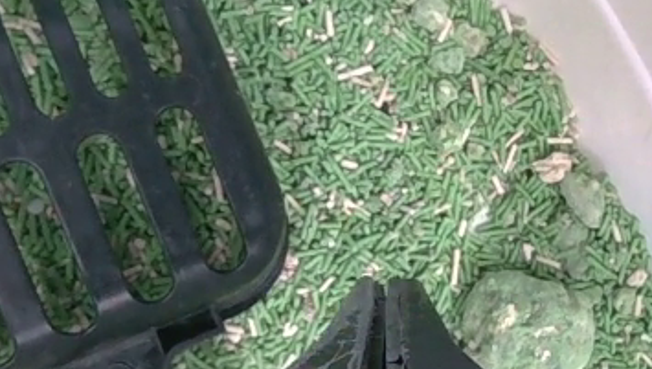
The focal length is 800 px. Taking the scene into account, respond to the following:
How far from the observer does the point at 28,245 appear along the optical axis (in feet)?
0.61

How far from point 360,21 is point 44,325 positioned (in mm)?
105

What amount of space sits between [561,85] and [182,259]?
4.46 inches

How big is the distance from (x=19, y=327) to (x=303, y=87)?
0.286 feet

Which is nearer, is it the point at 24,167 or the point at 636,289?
the point at 24,167

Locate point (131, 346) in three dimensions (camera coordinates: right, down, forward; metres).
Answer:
(-0.041, 0.035, 0.177)

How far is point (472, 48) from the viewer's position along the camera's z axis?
0.21m

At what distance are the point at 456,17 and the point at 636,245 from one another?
8.3 centimetres

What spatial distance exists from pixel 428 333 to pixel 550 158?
0.12 m

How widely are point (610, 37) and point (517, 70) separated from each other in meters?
0.03

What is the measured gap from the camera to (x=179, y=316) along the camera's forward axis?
176 millimetres

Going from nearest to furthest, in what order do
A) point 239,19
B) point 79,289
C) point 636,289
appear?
point 79,289 < point 239,19 < point 636,289

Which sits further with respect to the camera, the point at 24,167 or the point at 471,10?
the point at 471,10

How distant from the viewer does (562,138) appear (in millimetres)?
219

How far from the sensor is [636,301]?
0.731ft

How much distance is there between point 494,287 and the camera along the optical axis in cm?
21.3

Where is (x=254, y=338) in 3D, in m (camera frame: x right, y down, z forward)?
(-0.017, 0.039, 0.205)

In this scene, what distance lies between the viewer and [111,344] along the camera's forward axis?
173 mm

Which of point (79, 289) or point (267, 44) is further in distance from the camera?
point (267, 44)

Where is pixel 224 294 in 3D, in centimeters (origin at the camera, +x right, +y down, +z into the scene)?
(-2.1, 2.4, 17.7)

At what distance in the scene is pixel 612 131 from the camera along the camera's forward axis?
208 mm

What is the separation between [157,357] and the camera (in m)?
0.18

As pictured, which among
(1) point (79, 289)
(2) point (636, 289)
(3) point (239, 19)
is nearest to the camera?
(1) point (79, 289)
